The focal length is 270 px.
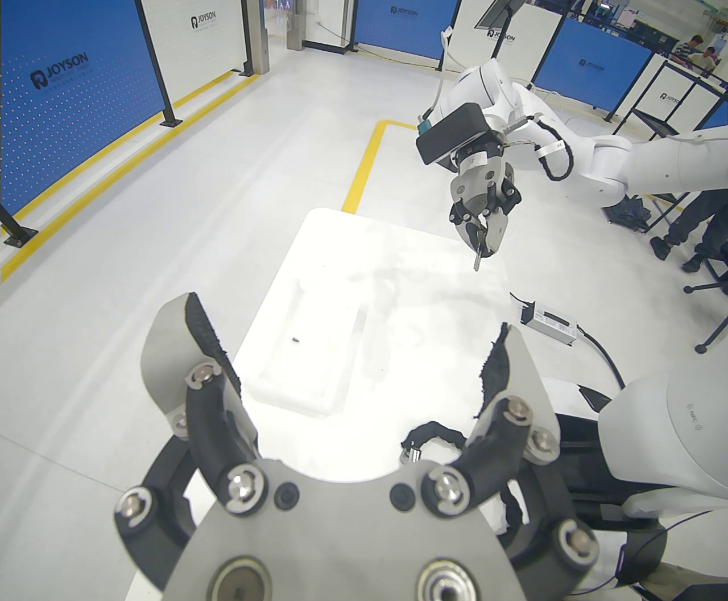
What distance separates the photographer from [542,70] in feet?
12.201

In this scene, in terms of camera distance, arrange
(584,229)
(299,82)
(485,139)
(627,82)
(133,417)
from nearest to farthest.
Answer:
(485,139) → (133,417) → (584,229) → (299,82) → (627,82)

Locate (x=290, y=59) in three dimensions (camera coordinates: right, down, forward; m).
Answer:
(-0.796, -3.409, 3.599)

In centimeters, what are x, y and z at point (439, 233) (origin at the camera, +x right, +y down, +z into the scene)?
(61.5, -48.3, 182.0)

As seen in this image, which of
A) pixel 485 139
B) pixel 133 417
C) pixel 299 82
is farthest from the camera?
pixel 299 82

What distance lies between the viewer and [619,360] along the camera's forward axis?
55.36 inches

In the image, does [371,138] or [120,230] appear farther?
[371,138]

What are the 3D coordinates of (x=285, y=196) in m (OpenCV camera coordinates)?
(-0.432, -0.749, 1.851)

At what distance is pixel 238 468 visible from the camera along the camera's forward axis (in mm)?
63

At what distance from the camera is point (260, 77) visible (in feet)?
10.170

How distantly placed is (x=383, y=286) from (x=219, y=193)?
1.622 m

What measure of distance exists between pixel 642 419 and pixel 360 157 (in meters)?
2.341

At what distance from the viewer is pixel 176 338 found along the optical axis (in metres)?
0.093

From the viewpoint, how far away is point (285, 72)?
10.720 feet

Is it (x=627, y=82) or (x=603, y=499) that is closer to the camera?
(x=603, y=499)

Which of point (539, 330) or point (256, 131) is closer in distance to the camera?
point (539, 330)

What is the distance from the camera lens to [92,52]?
1.440 m

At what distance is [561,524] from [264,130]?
2895 mm

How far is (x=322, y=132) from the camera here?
2.423m

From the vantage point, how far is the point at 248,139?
7.316 feet

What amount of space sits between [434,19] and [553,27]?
1627 mm

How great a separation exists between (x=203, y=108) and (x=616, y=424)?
3.430 meters

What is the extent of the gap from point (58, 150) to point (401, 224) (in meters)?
2.172
